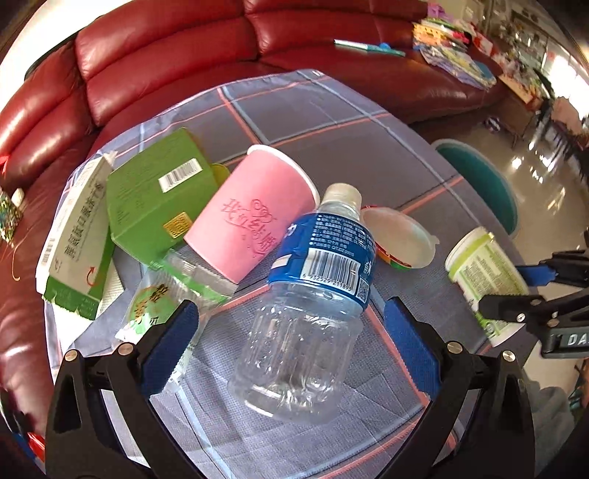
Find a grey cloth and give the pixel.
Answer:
(324,122)

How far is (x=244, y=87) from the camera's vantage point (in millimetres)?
353

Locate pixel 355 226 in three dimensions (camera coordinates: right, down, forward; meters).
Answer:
(0.037, -0.007, 0.127)

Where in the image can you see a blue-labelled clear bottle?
(313, 295)

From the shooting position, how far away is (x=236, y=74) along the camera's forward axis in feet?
1.868

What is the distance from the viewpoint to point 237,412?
124 millimetres

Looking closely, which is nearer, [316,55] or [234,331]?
[234,331]

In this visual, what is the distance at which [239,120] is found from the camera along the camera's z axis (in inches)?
11.61

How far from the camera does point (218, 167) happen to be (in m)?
0.221

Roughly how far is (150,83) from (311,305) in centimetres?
90.5

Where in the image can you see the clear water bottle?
(313, 313)

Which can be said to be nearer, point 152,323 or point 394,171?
point 152,323

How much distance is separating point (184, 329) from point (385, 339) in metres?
0.138

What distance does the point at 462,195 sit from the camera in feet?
0.699

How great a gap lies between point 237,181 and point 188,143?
77 millimetres

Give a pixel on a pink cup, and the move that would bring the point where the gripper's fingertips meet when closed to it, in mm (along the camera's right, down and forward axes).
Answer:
[253, 214], offset (-23, -49, 10)

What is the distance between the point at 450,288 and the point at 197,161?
240mm

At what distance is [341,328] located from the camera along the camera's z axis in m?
0.106

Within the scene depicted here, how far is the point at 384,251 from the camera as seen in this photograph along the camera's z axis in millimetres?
154

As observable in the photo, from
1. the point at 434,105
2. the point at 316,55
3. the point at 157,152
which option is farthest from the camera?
the point at 316,55

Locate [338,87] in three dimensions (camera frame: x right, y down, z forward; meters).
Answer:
(0.085, -0.271, 0.338)

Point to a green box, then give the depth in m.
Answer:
(154,199), 0.144 m
